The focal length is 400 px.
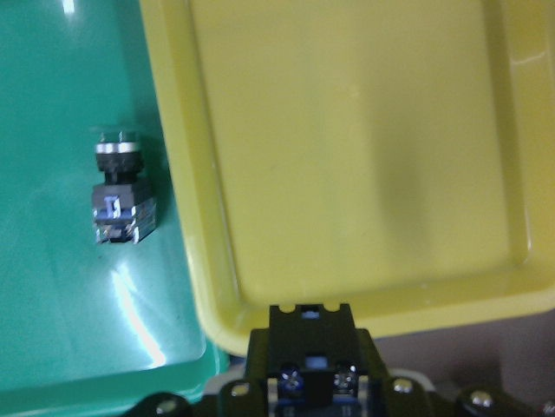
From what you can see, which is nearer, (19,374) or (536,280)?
(536,280)

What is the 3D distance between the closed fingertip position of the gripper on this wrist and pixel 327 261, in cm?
14.2

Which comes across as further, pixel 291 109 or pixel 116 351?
pixel 116 351

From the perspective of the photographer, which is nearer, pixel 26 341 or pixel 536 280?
pixel 536 280

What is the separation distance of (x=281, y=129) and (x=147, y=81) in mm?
103

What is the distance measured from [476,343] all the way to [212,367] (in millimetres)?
196

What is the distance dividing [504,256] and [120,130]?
294 millimetres

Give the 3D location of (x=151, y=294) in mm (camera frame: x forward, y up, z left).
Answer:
(308, -66, 98)

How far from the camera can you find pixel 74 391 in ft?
1.01

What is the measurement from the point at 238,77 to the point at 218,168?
0.216 feet

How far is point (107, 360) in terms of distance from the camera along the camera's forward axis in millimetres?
314

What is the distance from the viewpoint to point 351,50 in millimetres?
283

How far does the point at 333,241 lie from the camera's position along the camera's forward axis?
0.30m

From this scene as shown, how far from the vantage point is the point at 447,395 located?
108 mm

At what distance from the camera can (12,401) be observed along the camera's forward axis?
0.31 metres

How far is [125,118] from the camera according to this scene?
0.971 ft

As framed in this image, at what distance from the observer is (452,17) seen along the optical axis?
27.7 centimetres

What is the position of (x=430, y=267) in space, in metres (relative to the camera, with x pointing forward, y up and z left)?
(0.295, -0.043, -0.111)

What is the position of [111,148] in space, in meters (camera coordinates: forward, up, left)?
(0.264, 0.039, 0.110)

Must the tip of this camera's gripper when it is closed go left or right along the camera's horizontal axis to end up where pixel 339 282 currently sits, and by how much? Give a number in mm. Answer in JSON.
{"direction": "right", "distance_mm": 33}

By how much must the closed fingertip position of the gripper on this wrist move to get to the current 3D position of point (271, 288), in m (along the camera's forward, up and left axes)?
(0.142, -0.003, 0.017)

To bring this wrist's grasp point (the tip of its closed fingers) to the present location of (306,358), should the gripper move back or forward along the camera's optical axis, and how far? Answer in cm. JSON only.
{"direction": "back", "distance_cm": 4.5}

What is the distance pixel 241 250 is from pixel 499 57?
0.746 feet

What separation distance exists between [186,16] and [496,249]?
0.906ft

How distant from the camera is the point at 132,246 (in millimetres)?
306
